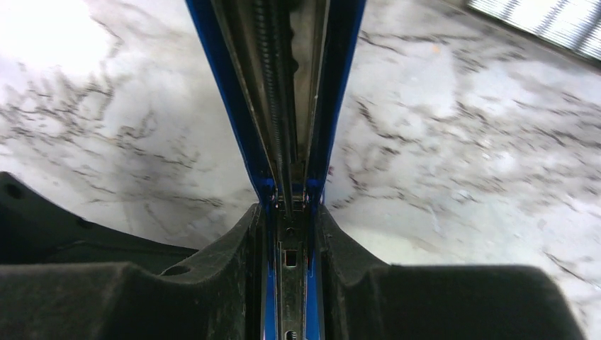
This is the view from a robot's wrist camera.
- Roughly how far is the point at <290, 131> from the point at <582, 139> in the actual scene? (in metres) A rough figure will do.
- 0.12 metres
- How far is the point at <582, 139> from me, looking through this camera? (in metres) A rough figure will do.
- 0.12 metres
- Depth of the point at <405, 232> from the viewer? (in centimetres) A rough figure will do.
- 16 centimetres
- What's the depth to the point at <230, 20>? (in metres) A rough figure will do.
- 0.07 metres
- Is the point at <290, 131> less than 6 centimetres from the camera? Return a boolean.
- false
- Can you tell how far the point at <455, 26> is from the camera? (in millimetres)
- 112 millimetres
